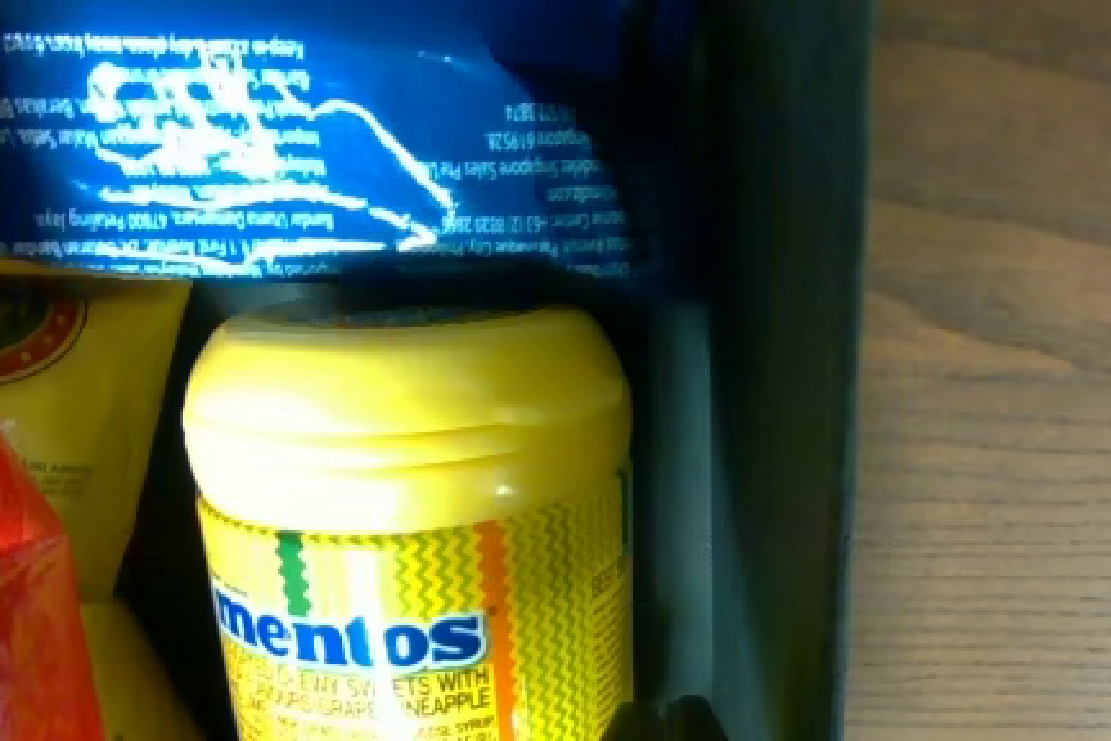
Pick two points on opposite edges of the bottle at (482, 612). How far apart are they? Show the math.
Physical size ~ 5.0 cm
Edge pixels: (216, 615), (627, 611)
Size in the image = sqrt((627 - 216)**2 + (615 - 611)**2) = 411 px
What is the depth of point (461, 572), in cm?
9.3
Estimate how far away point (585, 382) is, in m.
0.10
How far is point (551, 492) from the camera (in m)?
0.10
